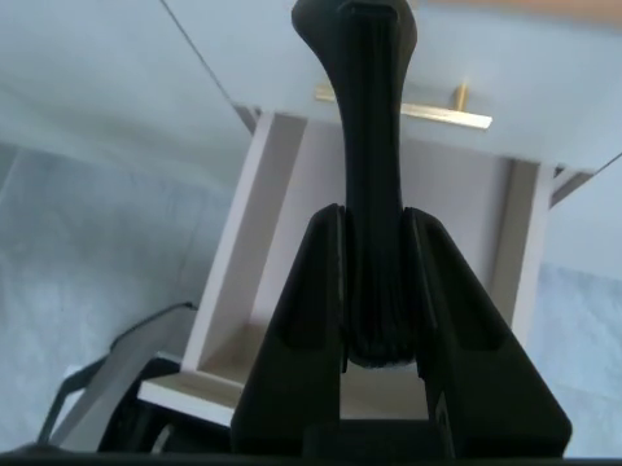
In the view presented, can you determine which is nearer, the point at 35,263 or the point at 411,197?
the point at 411,197

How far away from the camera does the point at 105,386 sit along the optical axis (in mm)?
791

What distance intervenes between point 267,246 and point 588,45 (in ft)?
1.528

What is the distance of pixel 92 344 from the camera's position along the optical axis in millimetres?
1142

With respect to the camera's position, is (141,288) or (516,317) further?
(141,288)

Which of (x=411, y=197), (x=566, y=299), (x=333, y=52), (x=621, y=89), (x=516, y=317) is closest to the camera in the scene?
(x=333, y=52)

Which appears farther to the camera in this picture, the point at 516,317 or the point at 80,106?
the point at 80,106

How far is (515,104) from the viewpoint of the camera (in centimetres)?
37.6

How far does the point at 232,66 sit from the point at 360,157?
343 millimetres

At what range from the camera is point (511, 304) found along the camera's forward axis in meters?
0.481

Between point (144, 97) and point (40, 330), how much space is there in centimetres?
90.9

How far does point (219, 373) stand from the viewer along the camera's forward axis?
0.510m

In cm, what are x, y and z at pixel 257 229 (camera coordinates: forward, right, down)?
(57.8, -7.1, -0.5)

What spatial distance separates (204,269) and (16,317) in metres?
0.543

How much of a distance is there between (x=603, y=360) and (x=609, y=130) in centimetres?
73.3

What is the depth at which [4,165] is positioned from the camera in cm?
121.0

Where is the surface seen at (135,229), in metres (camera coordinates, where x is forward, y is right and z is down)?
(1.160, -0.461, -0.009)

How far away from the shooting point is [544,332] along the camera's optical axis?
92.0cm

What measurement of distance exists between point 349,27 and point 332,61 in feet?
0.039

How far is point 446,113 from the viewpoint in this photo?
0.376 metres

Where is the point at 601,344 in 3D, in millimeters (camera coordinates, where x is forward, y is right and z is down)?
(895, 646, 250)

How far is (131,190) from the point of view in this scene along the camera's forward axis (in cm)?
118.0

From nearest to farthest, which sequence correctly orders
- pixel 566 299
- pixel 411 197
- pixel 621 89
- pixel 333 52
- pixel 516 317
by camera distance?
pixel 333 52, pixel 621 89, pixel 516 317, pixel 411 197, pixel 566 299
